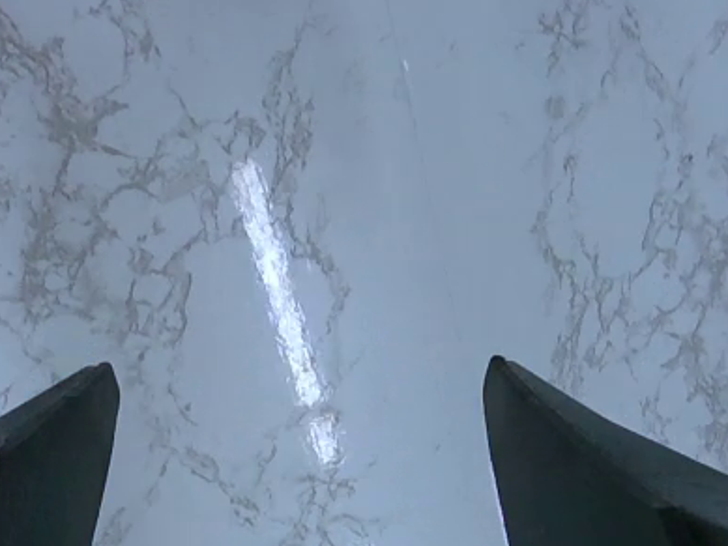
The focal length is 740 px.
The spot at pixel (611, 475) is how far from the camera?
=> 9.3 cm.
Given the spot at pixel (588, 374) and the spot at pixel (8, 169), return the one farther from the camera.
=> The spot at pixel (588, 374).
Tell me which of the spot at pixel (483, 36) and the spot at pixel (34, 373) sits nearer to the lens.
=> The spot at pixel (34, 373).
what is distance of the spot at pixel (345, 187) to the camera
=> 34.4 cm.
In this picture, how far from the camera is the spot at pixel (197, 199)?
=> 31.5 cm.
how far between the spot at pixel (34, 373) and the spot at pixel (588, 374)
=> 29.6 cm.
